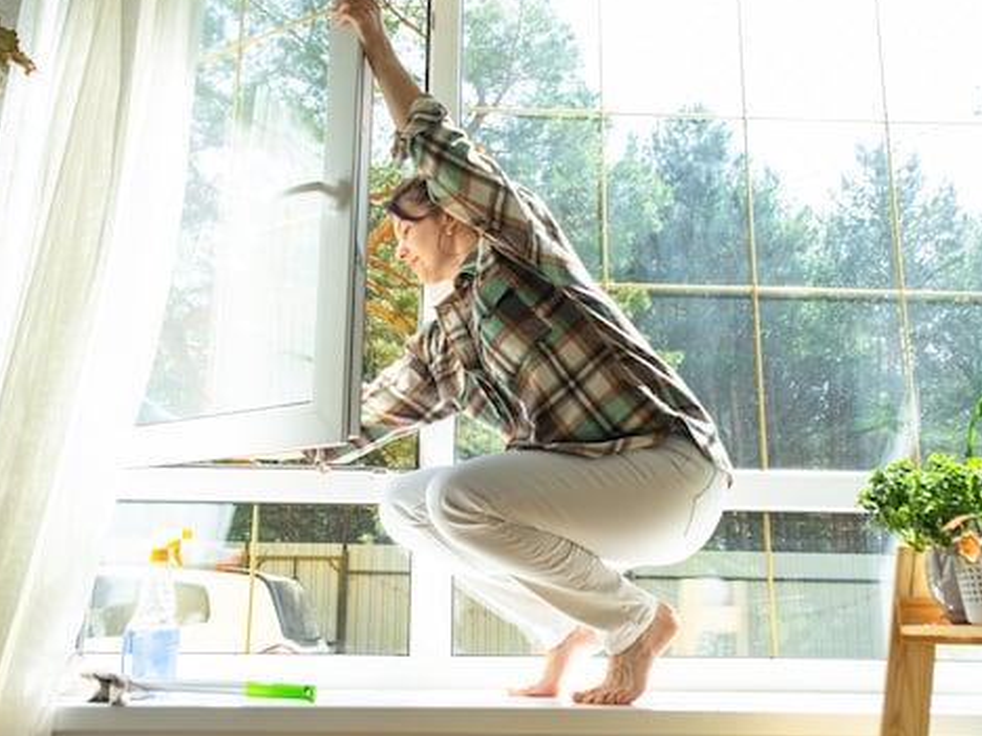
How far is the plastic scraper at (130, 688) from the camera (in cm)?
181.5
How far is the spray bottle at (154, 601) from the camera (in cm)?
194.9
